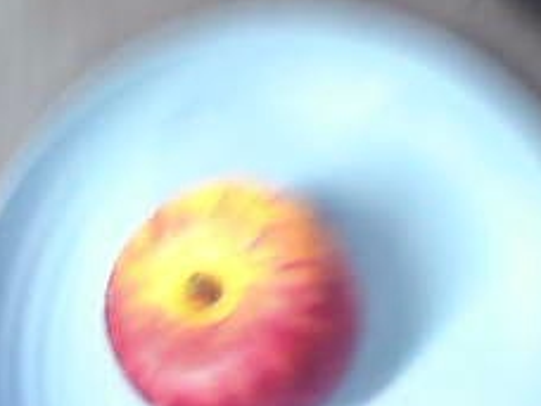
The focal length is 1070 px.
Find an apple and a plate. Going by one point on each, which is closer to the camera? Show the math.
Apple: pixel (233, 312), depth ≈ 27.2 cm
Plate: pixel (402, 179), depth ≈ 34.8 cm
Comparison: 27.2 < 34.8
Closer: apple
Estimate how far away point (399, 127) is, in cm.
35.1
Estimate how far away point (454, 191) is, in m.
0.34
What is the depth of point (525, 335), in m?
0.33
